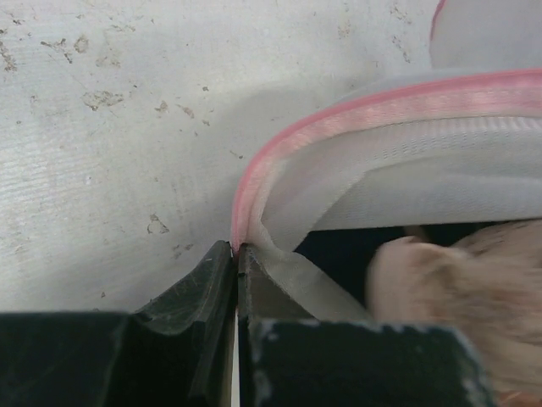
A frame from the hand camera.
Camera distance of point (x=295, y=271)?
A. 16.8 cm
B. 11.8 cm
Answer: A
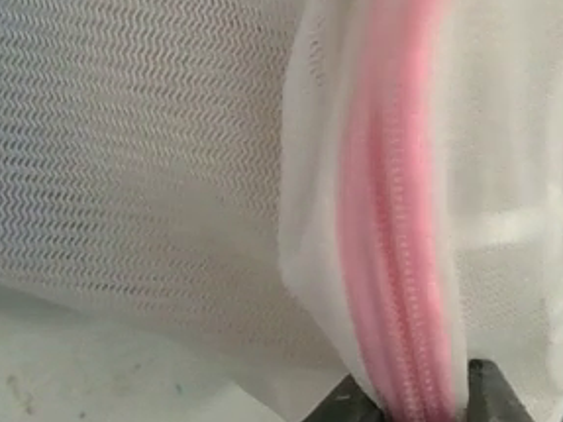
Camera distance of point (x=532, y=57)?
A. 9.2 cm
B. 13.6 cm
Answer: B
